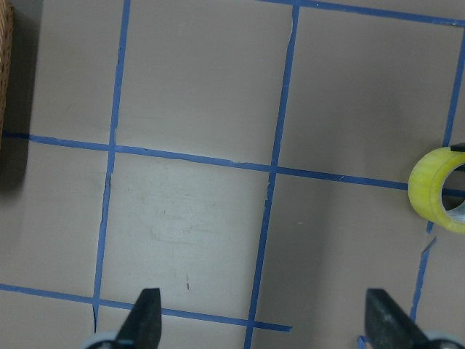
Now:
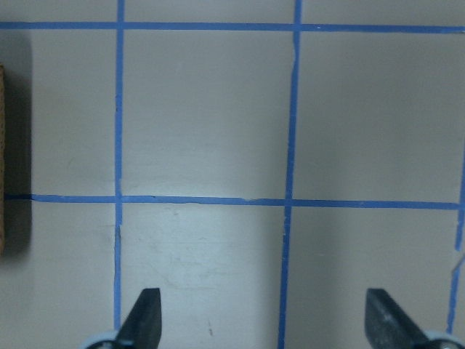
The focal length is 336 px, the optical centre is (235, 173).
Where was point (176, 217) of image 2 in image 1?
[165, 171]
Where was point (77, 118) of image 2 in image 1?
[80, 66]
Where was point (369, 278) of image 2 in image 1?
[342, 249]
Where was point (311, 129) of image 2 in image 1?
[303, 101]
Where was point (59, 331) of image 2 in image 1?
[42, 269]
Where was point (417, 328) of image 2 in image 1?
on the gripper
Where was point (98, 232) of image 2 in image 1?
[89, 178]
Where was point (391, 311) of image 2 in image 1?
on the gripper
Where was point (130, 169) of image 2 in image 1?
[126, 120]
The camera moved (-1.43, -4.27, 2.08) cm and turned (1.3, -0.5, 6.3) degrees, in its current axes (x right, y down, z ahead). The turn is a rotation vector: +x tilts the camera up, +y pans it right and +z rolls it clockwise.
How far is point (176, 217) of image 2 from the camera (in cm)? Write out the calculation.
In image 1: (165, 171)
Lens distortion: small
With the camera's turn undone = (165, 171) rotated by (-1.3, 0.5, -6.3) degrees = (169, 186)
Parallax in y = 186 - 217 = -31 px
Pixels from centre = 186 - 173 = 13 px
Depth = (focal length * move down - pixels from centre * move ahead) / parallax = (336 * (-4.27) - 13 * 2.08) / (-31) = (-1434.72 - 27.04) / (-31) = -1461.76 / (-31) = 47.2 cm
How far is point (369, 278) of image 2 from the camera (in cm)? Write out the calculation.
In image 1: (342, 249)
Lens distortion: small
With the camera's turn undone = (342, 249) rotated by (-1.3, 0.5, -6.3) degrees = (354, 245)
Parallax in y = 245 - 278 = -33 px
Pixels from centre = 245 - 173 = 72 px
Depth = (focal length * move down - pixels from centre * move ahead) / parallax = (336 * (-4.27) - 72 * 2.08) / (-33) = (-1434.72 - 149.76) / (-33) = -1584.48 / (-33) = 48.0 cm
